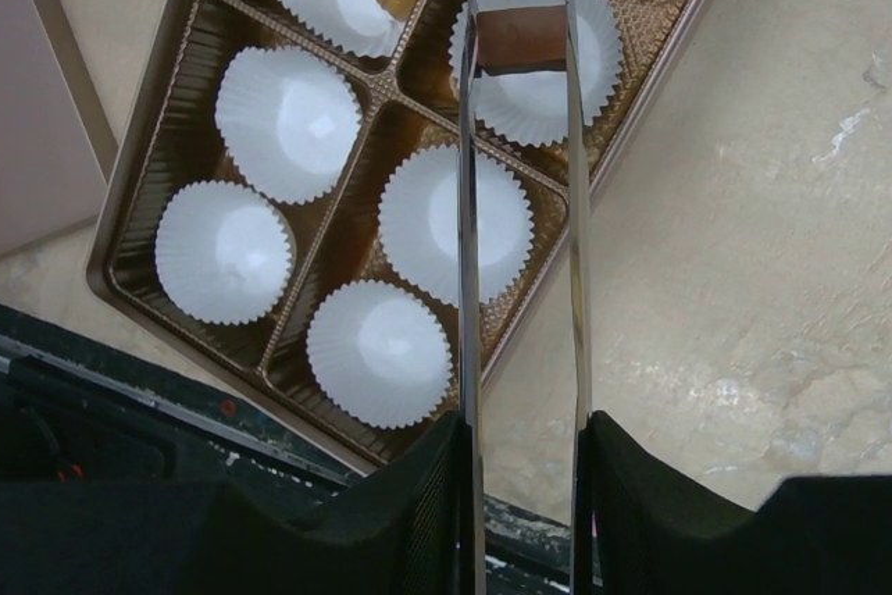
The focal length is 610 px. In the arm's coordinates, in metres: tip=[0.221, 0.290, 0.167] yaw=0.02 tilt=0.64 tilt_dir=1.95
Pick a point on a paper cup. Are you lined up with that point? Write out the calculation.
Paper cup: pixel (377, 345)
Spot straight below the gripper: (610, 297)
Error right in the picture: about -0.118 m
Error up in the picture: about -0.027 m
Picture right, in the arm's axes = (cos(yaw), sin(yaw)) = (cos(0.02), sin(0.02)) = (1.000, 0.020)
Picture up, in the arm's axes = (-sin(yaw), cos(yaw)) = (-0.020, 1.000)
Move = error right * picture right + error up * picture up = -0.118 * (1.000, 0.020) + (-0.027) * (-0.020, 1.000) = (-0.117, -0.029) m
Target = tip + move = (0.221, 0.290) + (-0.117, -0.029) = (0.104, 0.261) m
Length of the move = sqrt((-0.117)^2 + (-0.029)^2) = 0.121 m
Lined up (within 0.02 m)? 0.121 >= 0.02, so no
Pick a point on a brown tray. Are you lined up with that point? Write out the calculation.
Brown tray: pixel (225, 14)
Spot straight below the gripper: (610, 297)
Error right in the picture: about -0.171 m
Error up in the picture: about 0.133 m
Picture right, in the arm's axes = (cos(yaw), sin(yaw)) = (cos(0.02), sin(0.02)) = (1.000, 0.020)
Picture up, in the arm's axes = (-sin(yaw), cos(yaw)) = (-0.020, 1.000)
Move = error right * picture right + error up * picture up = -0.171 * (1.000, 0.020) + 0.133 * (-0.020, 1.000) = (-0.174, 0.130) m
Target = tip + move = (0.221, 0.290) + (-0.174, 0.130) = (0.047, 0.420) m
Length of the move = sqrt((-0.174)^2 + 0.130^2) = 0.217 m
Lined up (within 0.02 m)? 0.217 >= 0.02, so no
